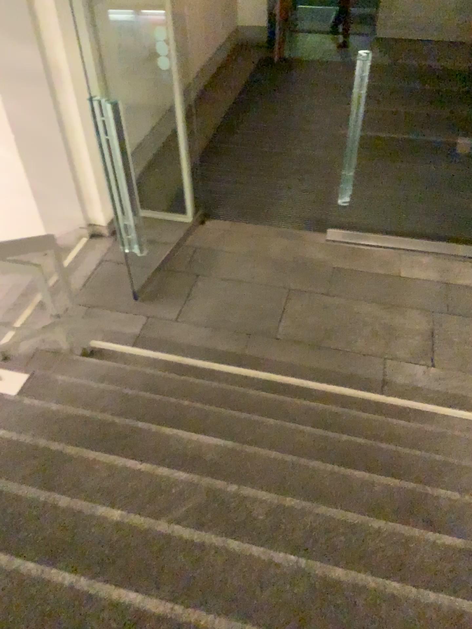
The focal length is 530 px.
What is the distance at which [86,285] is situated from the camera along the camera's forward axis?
430 cm

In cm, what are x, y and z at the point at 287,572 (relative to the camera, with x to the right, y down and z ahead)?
(17, 87, 173)

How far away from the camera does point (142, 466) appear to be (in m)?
2.25

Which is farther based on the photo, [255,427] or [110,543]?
[255,427]

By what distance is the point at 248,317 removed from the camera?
398 centimetres

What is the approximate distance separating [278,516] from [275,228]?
314 centimetres

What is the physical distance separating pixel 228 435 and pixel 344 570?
974 mm

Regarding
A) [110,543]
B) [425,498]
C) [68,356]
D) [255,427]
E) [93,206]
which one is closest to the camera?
[110,543]

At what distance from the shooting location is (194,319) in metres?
3.98

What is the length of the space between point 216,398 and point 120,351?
2.92 ft

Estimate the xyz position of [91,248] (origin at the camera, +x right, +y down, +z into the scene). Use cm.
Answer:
(-128, -53, 466)

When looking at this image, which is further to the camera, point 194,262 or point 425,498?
point 194,262

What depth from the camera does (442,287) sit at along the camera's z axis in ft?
13.7

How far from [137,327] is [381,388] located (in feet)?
5.86

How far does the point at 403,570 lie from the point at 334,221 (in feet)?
11.4

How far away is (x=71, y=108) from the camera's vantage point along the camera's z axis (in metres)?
4.01

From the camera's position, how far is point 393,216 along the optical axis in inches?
192

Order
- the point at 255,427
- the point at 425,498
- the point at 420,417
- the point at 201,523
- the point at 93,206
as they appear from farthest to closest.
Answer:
the point at 93,206 > the point at 420,417 > the point at 255,427 > the point at 425,498 > the point at 201,523

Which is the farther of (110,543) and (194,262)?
(194,262)

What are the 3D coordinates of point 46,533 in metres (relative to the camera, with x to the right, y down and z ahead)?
(-0.65, 0.78, 1.81)

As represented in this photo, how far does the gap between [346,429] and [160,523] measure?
1.26 m

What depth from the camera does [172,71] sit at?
3.94 m

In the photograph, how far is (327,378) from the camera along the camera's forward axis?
3.44 metres
